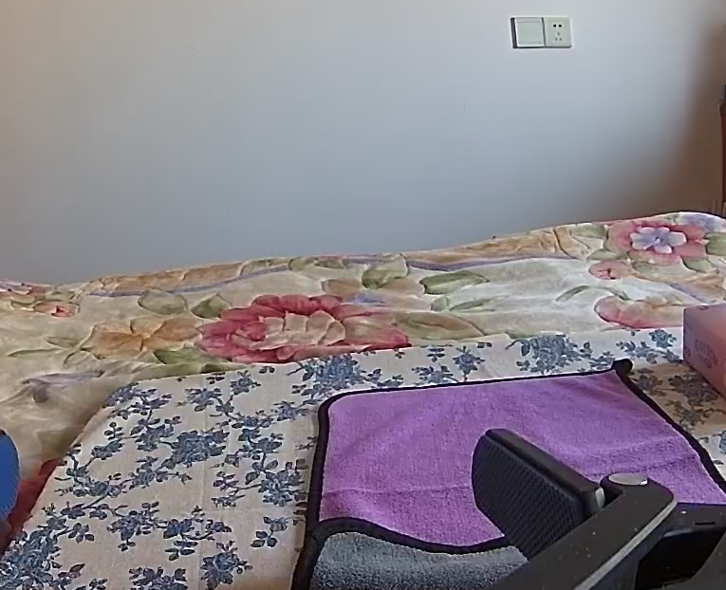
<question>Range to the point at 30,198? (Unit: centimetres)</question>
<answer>177 centimetres.</answer>
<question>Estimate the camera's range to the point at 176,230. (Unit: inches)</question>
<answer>72 inches.</answer>
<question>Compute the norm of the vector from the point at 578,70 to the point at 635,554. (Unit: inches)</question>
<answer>76 inches.</answer>
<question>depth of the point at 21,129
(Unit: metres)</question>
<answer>1.72 metres.</answer>
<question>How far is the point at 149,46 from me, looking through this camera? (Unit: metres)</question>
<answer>1.70 metres.</answer>
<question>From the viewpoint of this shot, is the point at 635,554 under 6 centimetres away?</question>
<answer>No.</answer>
